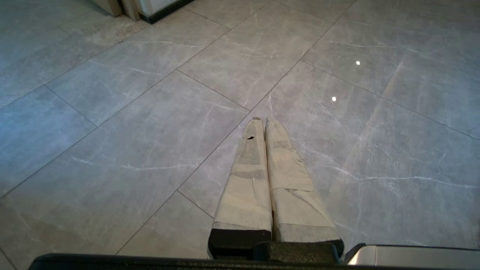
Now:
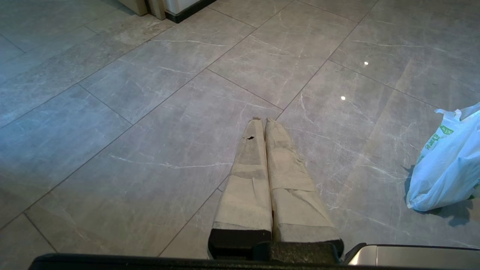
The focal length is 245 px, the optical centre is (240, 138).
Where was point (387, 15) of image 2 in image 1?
[363, 16]
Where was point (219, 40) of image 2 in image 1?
[193, 41]
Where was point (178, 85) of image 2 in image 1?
[146, 86]
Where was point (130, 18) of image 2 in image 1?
[104, 19]
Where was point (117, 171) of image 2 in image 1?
[77, 174]
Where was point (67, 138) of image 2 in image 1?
[29, 141]
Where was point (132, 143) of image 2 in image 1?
[94, 145]
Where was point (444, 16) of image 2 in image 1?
[419, 17]
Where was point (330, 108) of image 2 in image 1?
[298, 109]
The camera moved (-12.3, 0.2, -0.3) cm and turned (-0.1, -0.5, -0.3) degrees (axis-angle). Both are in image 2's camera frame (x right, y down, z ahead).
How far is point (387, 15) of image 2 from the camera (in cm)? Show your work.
In image 1: (363, 16)
Lens distortion: small
Corrected for the turn = (363, 16) rotated by (0.1, 0.5, 0.3) degrees = (366, 16)
Shift in x = 366 − 387 = -21 px
Pixels from centre = 366 − 240 = 126 px
Depth = (focal length × move right − pixels from centre × move ahead) ÷ shift = (245 × (-12.3) − 126 × (-0.3)) ÷ (-21) = (-3013.5 − (-37.8)) ÷ (-21) = -2975.7 ÷ (-21) = 141.7 cm
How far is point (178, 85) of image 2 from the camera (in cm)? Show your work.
In image 1: (146, 86)
Lens distortion: small
Corrected for the turn = (146, 86) rotated by (0.1, 0.5, 0.3) degrees = (149, 85)
Shift in x = 149 − 178 = -29 px
Pixels from centre = 149 − 240 = -91 px
Depth = (focal length × move right − pixels from centre × move ahead) ÷ shift = (245 × (-12.3) − (-91) × (-0.3)) ÷ (-29) = (-3013.5 − 27.3) ÷ (-29) = -3040.8 ÷ (-29) = 104.9 cm
